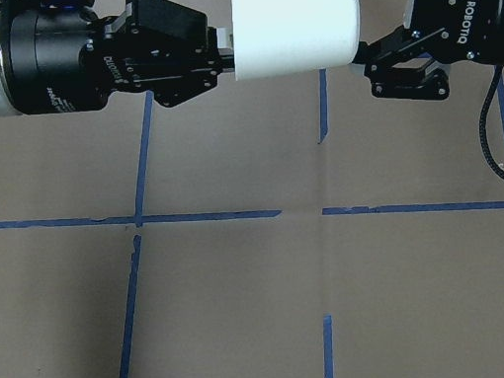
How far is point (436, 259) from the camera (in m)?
0.846
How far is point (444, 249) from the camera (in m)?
0.855
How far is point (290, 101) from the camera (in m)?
0.956
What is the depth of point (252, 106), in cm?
95.6
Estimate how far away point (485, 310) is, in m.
0.823
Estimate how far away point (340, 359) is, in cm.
80.4
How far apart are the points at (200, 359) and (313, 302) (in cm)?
15.0
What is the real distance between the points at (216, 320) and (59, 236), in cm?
24.3
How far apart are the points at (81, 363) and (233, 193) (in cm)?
28.0
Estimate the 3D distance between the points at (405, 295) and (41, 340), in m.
0.443
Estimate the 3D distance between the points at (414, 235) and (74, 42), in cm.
50.9
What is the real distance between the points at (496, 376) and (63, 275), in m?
0.541
